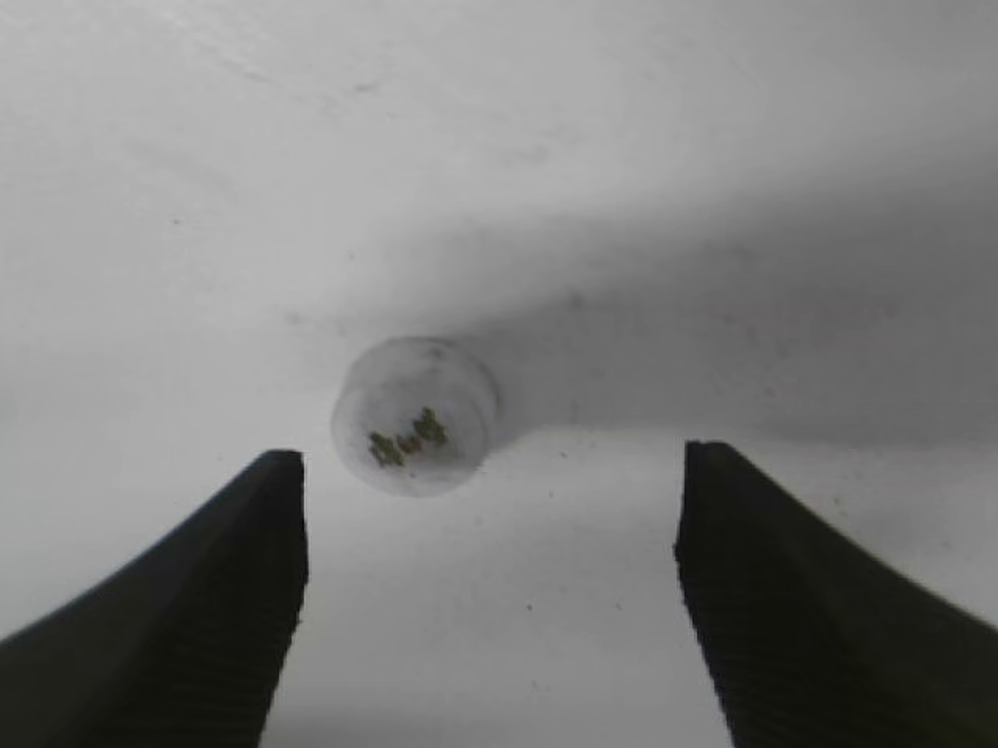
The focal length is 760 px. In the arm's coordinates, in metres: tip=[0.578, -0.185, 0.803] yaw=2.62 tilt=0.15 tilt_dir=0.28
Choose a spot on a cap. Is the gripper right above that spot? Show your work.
Cap: pixel (417, 416)
Going straight down, the gripper lands at: (509, 391)
Error right in the image: about -0.018 m
Error up in the image: about -0.007 m
Image right, in the arm's axes = (cos(yaw), sin(yaw)) = (cos(2.62), sin(2.62)) = (-0.867, 0.498)
Image up, in the arm's axes = (-sin(yaw), cos(yaw)) = (-0.498, -0.867)
Move = error right * image right + error up * image up = -0.018 * (-0.867, 0.498) + (-0.007) * (-0.498, -0.867) = (0.019, -0.003) m
New position = tip + move = (0.578, -0.185) + (0.019, -0.003) = (0.597, -0.188) m
Length of the move = sqrt(0.019^2 + (-0.003)^2) = 0.019 m
Lined up (within 0.02 m)? 0.019 < 0.02, so yes
